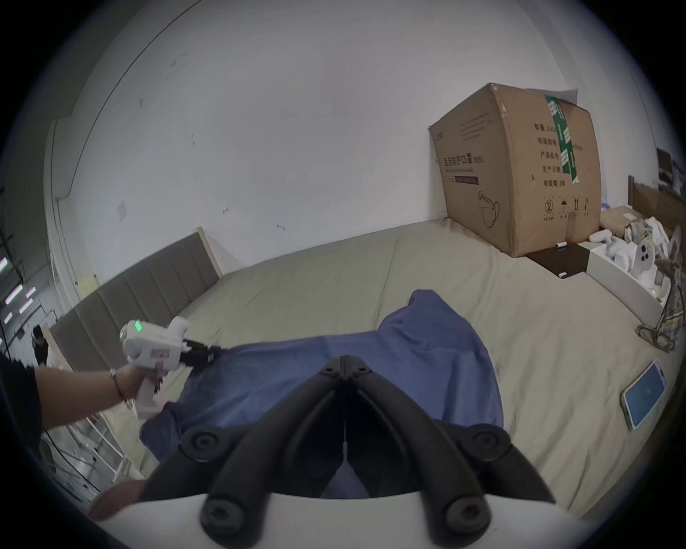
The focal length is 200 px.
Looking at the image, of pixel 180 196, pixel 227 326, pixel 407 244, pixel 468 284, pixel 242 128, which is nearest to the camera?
pixel 468 284

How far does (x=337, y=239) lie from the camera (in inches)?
44.18

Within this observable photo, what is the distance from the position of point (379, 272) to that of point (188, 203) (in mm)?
1379

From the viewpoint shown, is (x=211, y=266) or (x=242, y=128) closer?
(x=242, y=128)

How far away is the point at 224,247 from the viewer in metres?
1.215

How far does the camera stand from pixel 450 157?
71.3 cm

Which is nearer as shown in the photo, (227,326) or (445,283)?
(445,283)

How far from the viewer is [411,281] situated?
1.670ft

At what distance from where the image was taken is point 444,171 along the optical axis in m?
0.839

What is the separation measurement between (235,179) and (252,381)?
1.133 metres

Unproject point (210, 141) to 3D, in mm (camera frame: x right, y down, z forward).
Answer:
(-822, -829, 907)

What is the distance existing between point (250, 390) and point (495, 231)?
2.583ft

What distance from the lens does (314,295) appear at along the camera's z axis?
596mm

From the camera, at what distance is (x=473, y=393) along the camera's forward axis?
0.667ft

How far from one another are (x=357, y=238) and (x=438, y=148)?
2.070ft

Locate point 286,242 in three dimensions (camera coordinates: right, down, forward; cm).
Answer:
(-33.3, -18.9, 116.0)

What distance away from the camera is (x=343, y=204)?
103.7 centimetres

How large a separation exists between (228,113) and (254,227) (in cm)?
75.8

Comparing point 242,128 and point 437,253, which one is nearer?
point 437,253

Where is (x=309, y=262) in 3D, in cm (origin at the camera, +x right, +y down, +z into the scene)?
(-15.0, -5.7, 89.6)

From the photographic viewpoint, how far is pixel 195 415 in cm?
25.1

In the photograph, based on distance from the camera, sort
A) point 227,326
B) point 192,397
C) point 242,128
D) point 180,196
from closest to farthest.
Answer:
point 192,397
point 227,326
point 242,128
point 180,196

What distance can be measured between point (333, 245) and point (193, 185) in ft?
3.457
